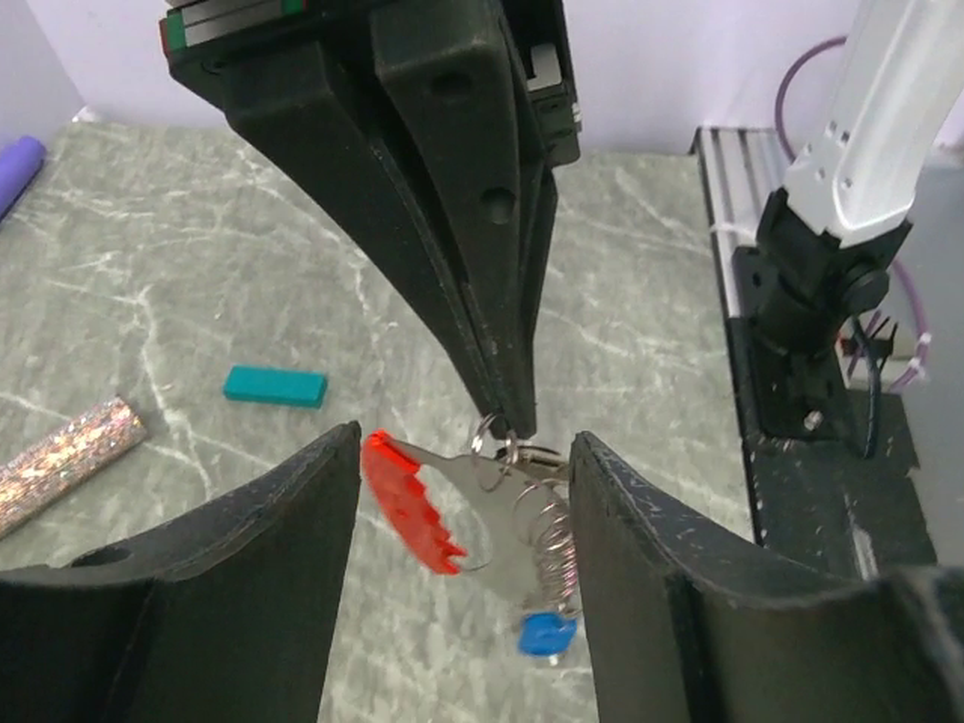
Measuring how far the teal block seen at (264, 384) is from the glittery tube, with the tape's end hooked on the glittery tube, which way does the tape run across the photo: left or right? right
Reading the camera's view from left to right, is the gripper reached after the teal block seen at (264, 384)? yes
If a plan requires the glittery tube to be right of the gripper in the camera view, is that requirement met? no
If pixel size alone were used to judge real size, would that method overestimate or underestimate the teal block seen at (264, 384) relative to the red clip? underestimate
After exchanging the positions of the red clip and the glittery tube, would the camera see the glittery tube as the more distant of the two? no
